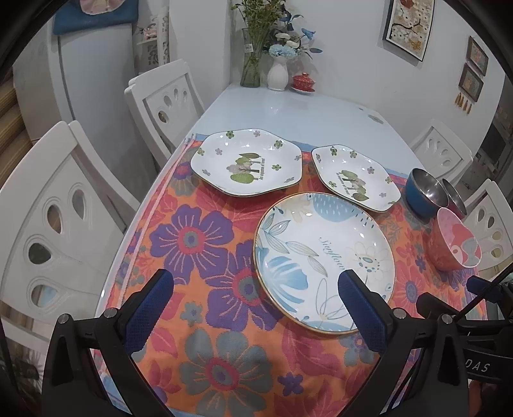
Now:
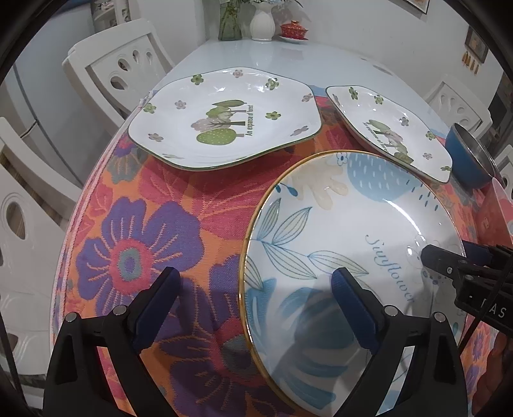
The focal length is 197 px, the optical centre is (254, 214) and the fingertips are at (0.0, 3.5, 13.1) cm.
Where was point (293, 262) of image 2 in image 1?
[278, 244]
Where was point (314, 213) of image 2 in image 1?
[291, 223]
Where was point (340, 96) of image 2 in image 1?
[321, 154]
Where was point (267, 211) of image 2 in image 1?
[267, 218]
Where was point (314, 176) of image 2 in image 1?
[293, 205]
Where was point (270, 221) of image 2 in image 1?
[268, 223]
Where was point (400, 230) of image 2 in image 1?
[343, 237]
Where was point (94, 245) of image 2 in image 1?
[165, 228]
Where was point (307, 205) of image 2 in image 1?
[288, 219]
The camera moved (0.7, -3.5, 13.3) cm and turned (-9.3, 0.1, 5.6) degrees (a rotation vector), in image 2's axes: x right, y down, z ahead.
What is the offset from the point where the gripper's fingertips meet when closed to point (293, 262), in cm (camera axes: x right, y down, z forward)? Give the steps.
In image 1: (278, 244)
Lens distortion: small
Without the rotation = (278, 244) rotated by (9.3, -0.1, -5.6) degrees = (279, 209)
Disparity in y = 209 - 262 = -53 px
Pixels from centre = 209 - 214 = -5 px
Depth = (focal length * move down - pixels from centre * move ahead) / disparity = (197 * (-3.5) - (-5) * 13.3) / (-53) = (-689.5 - (-66.5)) / (-53) = -623 / (-53) = 11.8 cm
Right of the camera = (x - centre x) * depth / focal length = (293 - 254) * 11.8 / 197 = 2.3 cm
Down from the camera = (y - centre y) * depth / focal length = (262 - 214) * 11.8 / 197 = 2.9 cm
Offset = (right, down, depth) - fingertips = (2.3, 2.9, 11.8) - (0.0, 3.5, 13.1) = (2.3, -0.6, -1.3) cm
Is that point where the fingertips would close? maybe
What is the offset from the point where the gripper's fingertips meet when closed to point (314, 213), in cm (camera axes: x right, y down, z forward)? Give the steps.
In image 1: (291, 223)
Lens distortion: small
Without the rotation = (291, 223) rotated by (9.3, -0.1, -5.6) degrees = (290, 187)
Disparity in y = 187 - 213 = -26 px
Pixels from centre = 187 - 214 = -27 px
Depth = (focal length * move down - pixels from centre * move ahead) / disparity = (197 * (-3.5) - (-27) * 13.3) / (-26) = (-689.5 - (-359.1)) / (-26) = -330.4 / (-26) = 12.7 cm
Right of the camera = (x - centre x) * depth / focal length = (314 - 254) * 12.7 / 197 = 3.9 cm
Down from the camera = (y - centre y) * depth / focal length = (213 - 214) * 12.7 / 197 = -0.1 cm
Offset = (right, down, depth) - fingertips = (3.9, -0.1, 12.7) - (0.0, 3.5, 13.1) = (3.9, -3.6, -0.4) cm
Is that point where the fingertips would close? no
